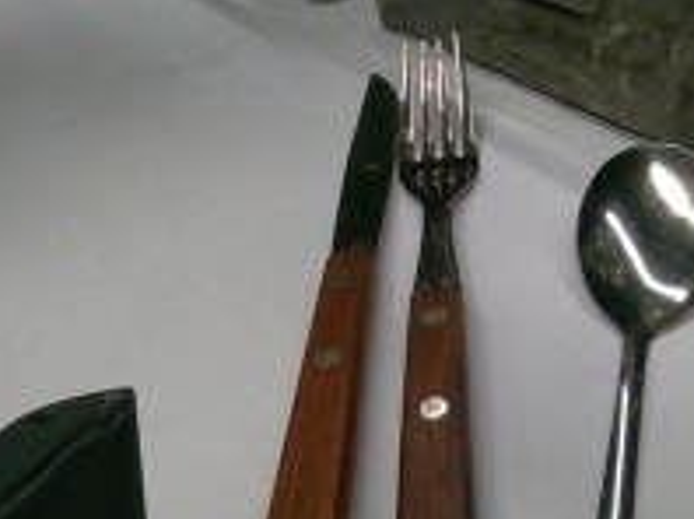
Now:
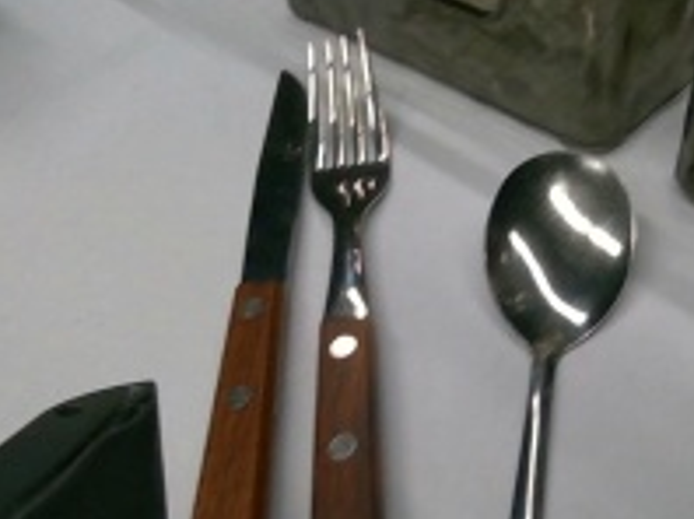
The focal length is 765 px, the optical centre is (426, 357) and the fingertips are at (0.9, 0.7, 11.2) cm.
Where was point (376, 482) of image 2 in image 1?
[466, 445]
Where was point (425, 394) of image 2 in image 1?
[514, 369]
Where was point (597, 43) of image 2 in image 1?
out of view
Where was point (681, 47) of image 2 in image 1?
out of view
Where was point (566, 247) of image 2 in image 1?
[662, 227]
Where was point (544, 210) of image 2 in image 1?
[641, 192]
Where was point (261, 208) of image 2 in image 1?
[351, 191]
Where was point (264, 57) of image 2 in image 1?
[355, 63]
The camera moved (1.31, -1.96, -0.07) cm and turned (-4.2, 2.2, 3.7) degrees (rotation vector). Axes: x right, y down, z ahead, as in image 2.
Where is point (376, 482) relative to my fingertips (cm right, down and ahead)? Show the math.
In image 1: (466, 445)
Lens distortion: small
Corrected for the turn = (466, 445) rotated by (4.2, -2.2, -3.7) degrees = (440, 387)
Shift in y = 387 - 482 = -95 px
Pixels from centre = 387 - 357 = 30 px
Depth = (focal length * move down - pixels from centre * move ahead) / shift = (765 * (-1.96) - 30 * (-0.07)) / (-95) = (-1499.4 - (-2.1)) / (-95) = -1497.3 / (-95) = 15.8 cm
Right of the camera = (x - centre x) * depth / focal length = (376 - 426) * 15.8 / 765 = -1.0 cm
Down from the camera = (y - centre y) * depth / focal length = (482 - 357) * 15.8 / 765 = 2.6 cm
From the fingertips = (right, down, depth) - fingertips = (-1.0, 2.6, 15.8) - (0.9, 0.7, 11.2) = (-1.9, 1.9, 4.6) cm
Between the fingers? no
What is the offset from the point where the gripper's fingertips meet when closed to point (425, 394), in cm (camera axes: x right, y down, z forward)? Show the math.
In image 1: (514, 369)
Lens distortion: small
Corrected for the turn = (514, 369) rotated by (4.2, -2.2, -3.7) degrees = (483, 308)
Shift in y = 308 - 394 = -86 px
Pixels from centre = 308 - 357 = -49 px
Depth = (focal length * move down - pixels from centre * move ahead) / shift = (765 * (-1.96) - (-49) * (-0.07)) / (-86) = (-1499.4 - 3.43) / (-86) = -1502.83 / (-86) = 17.5 cm
Right of the camera = (x - centre x) * depth / focal length = (425 - 426) * 17.5 / 765 = 0.0 cm
Down from the camera = (y - centre y) * depth / focal length = (394 - 357) * 17.5 / 765 = 0.8 cm
From the fingertips = (right, down, depth) - fingertips = (0.0, 0.8, 17.5) - (0.9, 0.7, 11.2) = (-0.9, 0.1, 6.3) cm
Between the fingers? no
